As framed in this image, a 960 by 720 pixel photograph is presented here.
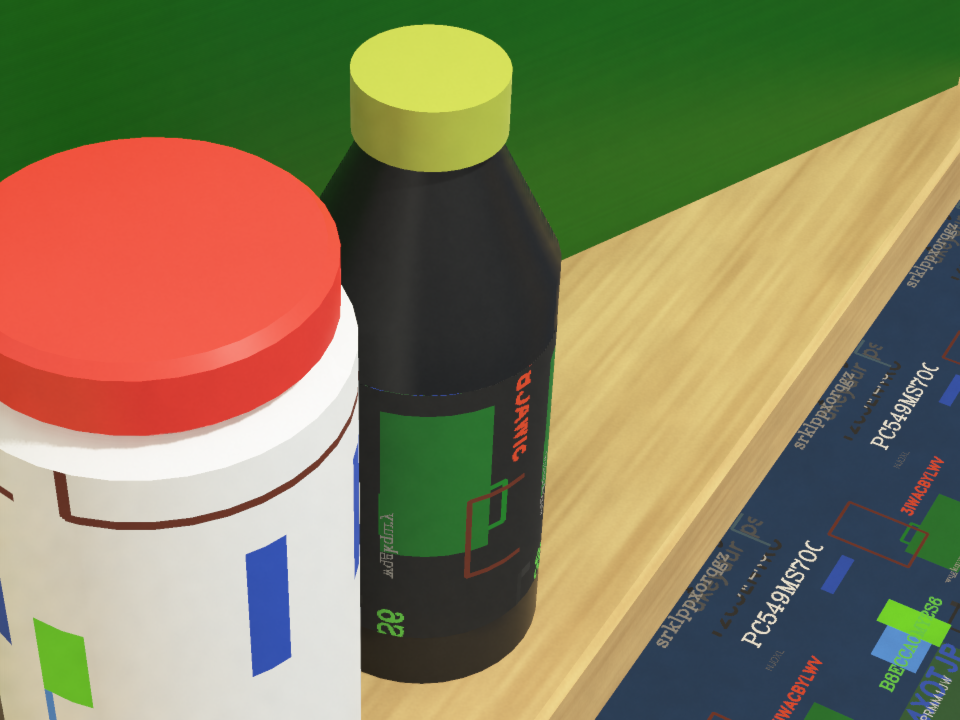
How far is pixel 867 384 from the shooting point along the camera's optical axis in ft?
5.138

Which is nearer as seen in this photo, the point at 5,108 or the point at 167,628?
the point at 167,628

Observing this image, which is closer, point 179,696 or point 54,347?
point 54,347

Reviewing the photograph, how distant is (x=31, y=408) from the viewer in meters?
0.313

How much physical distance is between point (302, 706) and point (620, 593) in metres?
0.122

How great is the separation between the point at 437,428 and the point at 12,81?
0.376ft

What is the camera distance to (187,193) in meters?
0.338

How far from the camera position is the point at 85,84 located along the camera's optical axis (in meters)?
0.429

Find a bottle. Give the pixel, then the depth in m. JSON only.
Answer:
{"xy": [444, 353], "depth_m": 0.385}

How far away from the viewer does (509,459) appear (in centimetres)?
41.1

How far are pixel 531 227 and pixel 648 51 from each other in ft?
0.529

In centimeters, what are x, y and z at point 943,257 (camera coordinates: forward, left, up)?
(169.3, -38.7, 8.6)

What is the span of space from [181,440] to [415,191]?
8.1cm

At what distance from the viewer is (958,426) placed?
5.029 ft

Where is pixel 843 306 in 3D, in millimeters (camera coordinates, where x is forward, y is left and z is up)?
(554, -99, 15)

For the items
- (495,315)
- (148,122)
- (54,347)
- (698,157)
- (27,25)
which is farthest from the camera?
(698,157)

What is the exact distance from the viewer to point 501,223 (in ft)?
1.254

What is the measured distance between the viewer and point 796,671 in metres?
1.343
